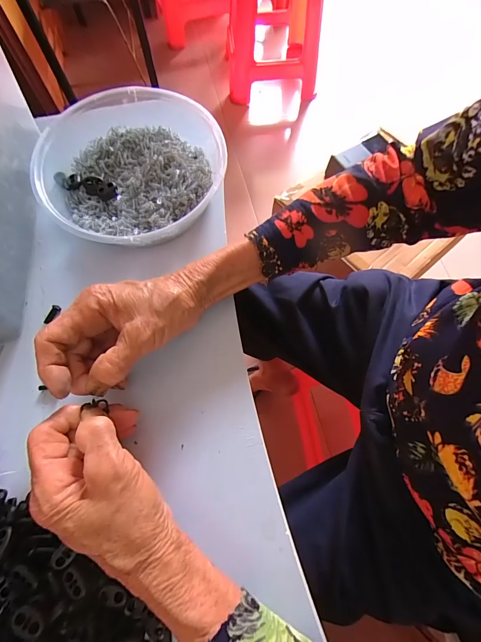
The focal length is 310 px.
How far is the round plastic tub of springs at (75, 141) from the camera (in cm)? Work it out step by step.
Endpoints: (30, 166), (226, 166)
Actual size ≈ 20.7 cm
Size in pixels = 226 - 30 = 196 px
Distance from the camera = focal length × actual size / size in pixels = 310 × 20.7 / 196 = 32.7 cm
